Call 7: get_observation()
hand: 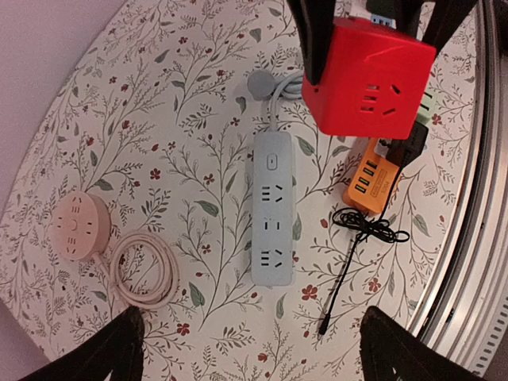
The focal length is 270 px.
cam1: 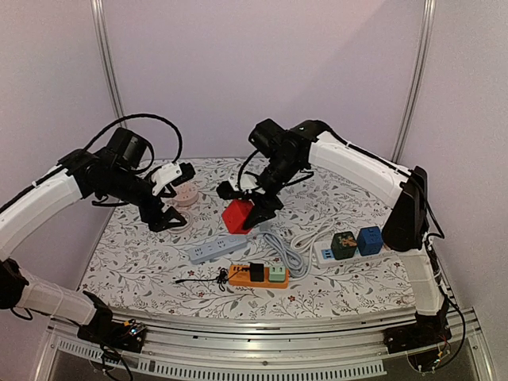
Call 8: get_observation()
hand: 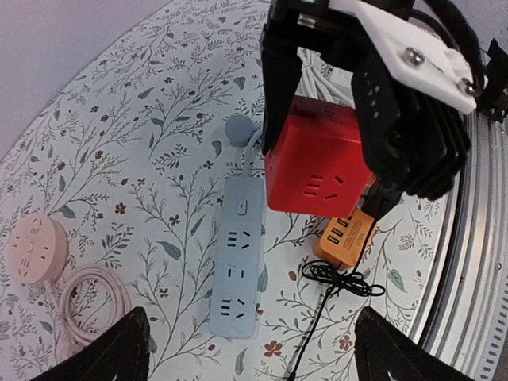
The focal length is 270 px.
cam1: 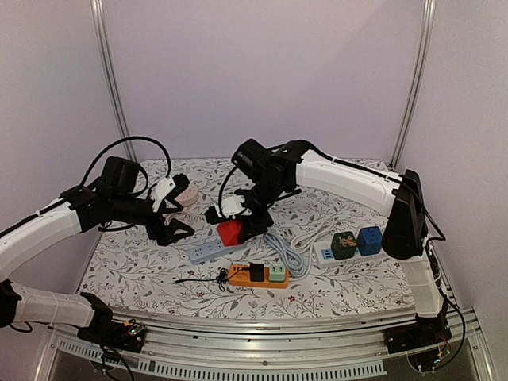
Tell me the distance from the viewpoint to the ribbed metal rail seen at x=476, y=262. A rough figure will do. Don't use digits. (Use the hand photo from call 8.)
Twenty-seven centimetres
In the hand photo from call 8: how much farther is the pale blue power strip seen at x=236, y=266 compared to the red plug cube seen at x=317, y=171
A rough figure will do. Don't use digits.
Eleven centimetres
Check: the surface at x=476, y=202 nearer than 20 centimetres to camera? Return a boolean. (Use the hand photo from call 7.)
False
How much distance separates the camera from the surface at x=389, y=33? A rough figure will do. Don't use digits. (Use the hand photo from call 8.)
Seven centimetres
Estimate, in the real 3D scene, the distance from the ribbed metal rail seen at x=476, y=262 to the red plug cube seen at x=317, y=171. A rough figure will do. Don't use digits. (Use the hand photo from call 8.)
Thirty-one centimetres
